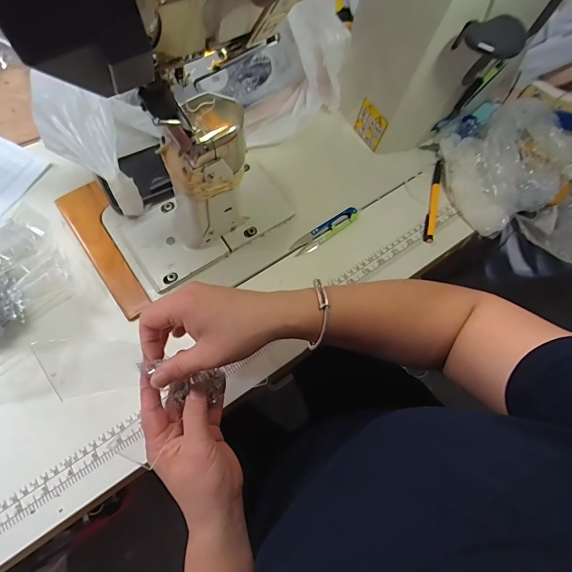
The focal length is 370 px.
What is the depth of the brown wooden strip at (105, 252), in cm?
46.7
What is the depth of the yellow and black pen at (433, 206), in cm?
51.8
